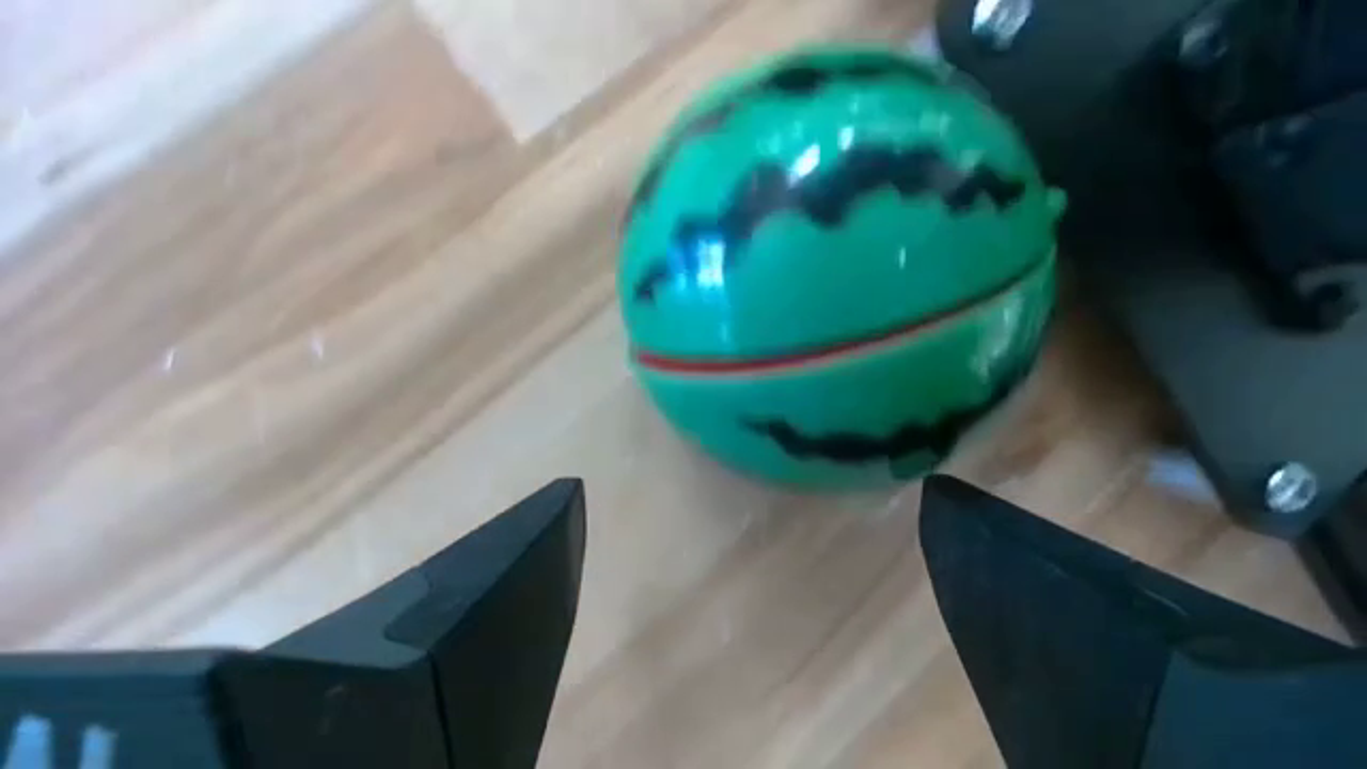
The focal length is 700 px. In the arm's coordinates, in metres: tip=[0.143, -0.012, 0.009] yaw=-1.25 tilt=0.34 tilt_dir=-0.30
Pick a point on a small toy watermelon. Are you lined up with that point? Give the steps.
Small toy watermelon: pixel (838, 265)
Spot straight below the gripper: (718, 471)
Offset right in the picture ≈ 0.004 m
Offset up in the picture ≈ 0.035 m
Picture right, in the arm's axes = (cos(yaw), sin(yaw)) = (cos(-1.25), sin(-1.25)) = (0.315, -0.949)
Picture up, in the arm's axes = (-sin(yaw), cos(yaw)) = (0.949, 0.315)
Move = offset right × picture right + offset up × picture up = 0.004 × (0.315, -0.949) + 0.035 × (0.949, 0.315) = (0.034, 0.007) m
New position = tip + move = (0.143, -0.012) + (0.034, 0.007) = (0.177, -0.005) m
Length of the move = √(0.034² + 0.007²) = 0.035 m
Lined up (within 0.02 m)? 0.035 ≥ 0.02, so no
